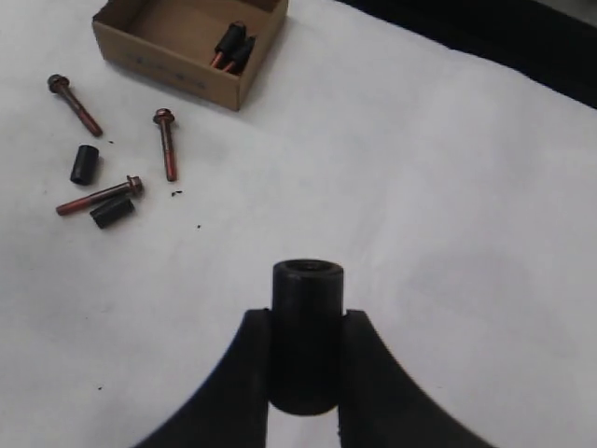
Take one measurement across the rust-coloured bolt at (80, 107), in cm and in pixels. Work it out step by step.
Physical size ≈ 7.0 cm
Opposite edges: (51, 76), (102, 130)
Apparent size = √((102 - 51)² + (130 - 76)²) = 74 px
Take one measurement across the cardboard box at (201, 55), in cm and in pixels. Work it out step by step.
Physical size ≈ 16.5 cm
Opposite edges: (103, 55), (266, 55)
Apparent size = 266 - 103 = 163 px
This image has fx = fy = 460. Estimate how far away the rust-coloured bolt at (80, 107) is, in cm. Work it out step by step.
Distance from the camera = focal length × physical size / apparent size = 460 × 7.0 / 74 = 43.5 cm
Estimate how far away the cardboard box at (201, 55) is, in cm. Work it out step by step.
Distance from the camera = focal length × physical size / apparent size = 460 × 16.5 / 163 = 46.6 cm
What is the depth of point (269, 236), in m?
0.43
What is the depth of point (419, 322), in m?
0.42
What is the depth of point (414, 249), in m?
0.45
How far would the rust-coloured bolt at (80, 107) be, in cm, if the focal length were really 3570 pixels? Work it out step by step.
Distance from the camera = focal length × physical size / apparent size = 3570 × 7.0 / 74 = 337.7 cm
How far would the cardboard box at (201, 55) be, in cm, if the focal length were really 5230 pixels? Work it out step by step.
Distance from the camera = focal length × physical size / apparent size = 5230 × 16.5 / 163 = 529.4 cm
